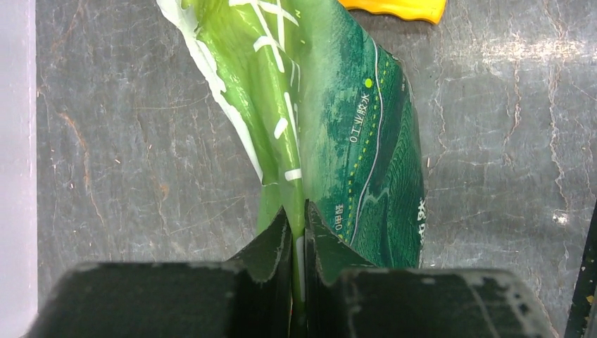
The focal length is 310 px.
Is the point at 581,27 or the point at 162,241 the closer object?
the point at 581,27

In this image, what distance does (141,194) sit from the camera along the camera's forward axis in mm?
409

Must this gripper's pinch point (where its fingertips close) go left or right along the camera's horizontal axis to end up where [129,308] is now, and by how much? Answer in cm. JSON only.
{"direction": "left", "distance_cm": 1.6}

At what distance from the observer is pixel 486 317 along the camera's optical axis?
3.0cm

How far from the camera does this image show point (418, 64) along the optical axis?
27.5 cm

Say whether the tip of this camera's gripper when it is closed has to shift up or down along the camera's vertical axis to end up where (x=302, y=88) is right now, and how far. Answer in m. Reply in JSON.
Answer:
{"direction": "up", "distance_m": 0.053}

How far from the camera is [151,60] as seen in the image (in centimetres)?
38.3

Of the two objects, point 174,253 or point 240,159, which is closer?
point 240,159

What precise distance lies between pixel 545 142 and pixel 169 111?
15.50 inches

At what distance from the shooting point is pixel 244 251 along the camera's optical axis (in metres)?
0.088

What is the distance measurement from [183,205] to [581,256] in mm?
405

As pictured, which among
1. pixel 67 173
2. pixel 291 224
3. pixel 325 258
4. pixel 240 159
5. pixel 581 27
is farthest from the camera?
pixel 67 173

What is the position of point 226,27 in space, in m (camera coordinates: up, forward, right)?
(0.053, 0.113, -0.029)

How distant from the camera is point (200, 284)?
0.106 ft

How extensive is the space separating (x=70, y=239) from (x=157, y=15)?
367 mm

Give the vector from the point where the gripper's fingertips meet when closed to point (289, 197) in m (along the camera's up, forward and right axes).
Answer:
(0.009, -0.041, -0.003)

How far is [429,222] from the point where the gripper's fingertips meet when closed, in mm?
182

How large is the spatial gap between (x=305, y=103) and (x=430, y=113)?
186 mm

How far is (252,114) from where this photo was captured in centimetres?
11.9

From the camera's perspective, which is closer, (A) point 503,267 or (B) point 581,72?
(B) point 581,72

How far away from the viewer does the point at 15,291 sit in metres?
0.498

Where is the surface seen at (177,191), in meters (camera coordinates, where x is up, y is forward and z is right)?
(-0.027, 0.386, -0.160)

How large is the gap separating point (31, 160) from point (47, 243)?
0.451 feet

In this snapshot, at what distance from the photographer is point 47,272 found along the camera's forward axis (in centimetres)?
49.8

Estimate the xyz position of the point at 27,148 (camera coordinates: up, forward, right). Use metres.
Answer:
(0.035, 0.483, -0.443)

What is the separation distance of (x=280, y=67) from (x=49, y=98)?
1.709 ft

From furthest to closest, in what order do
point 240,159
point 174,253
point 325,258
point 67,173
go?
point 67,173
point 174,253
point 240,159
point 325,258
